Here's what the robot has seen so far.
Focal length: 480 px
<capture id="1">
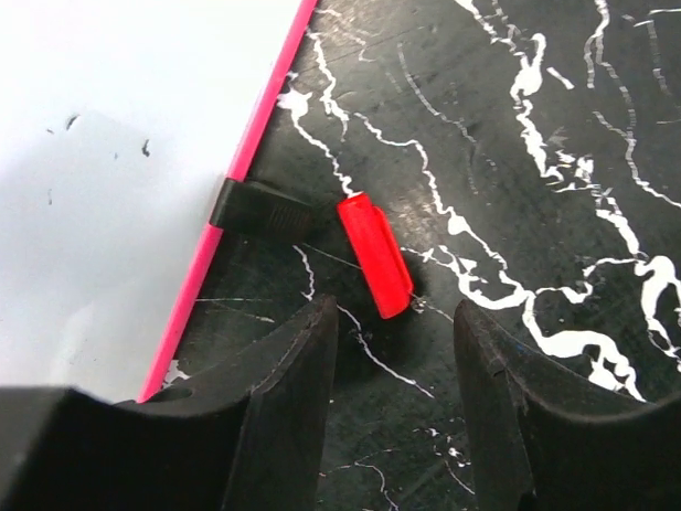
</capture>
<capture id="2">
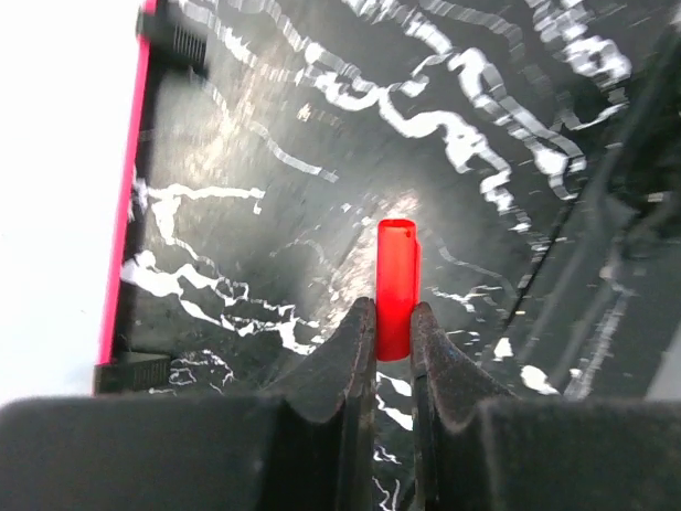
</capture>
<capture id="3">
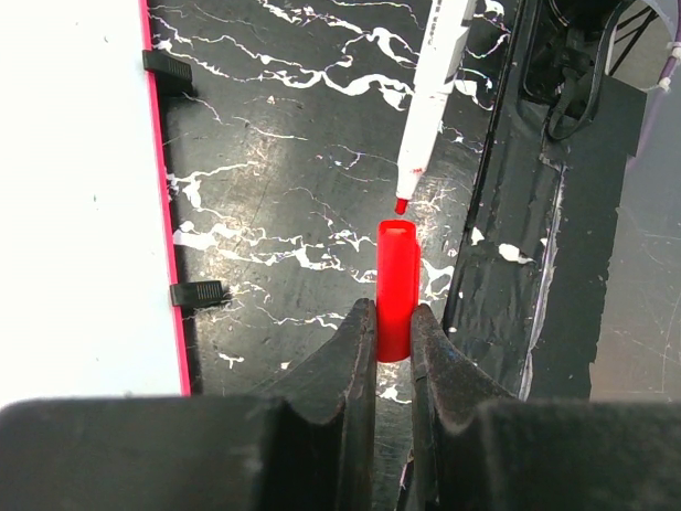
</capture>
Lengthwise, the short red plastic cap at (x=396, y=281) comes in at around 42mm.
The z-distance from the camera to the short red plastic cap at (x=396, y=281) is 136mm.
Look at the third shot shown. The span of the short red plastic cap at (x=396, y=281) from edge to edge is 12mm.
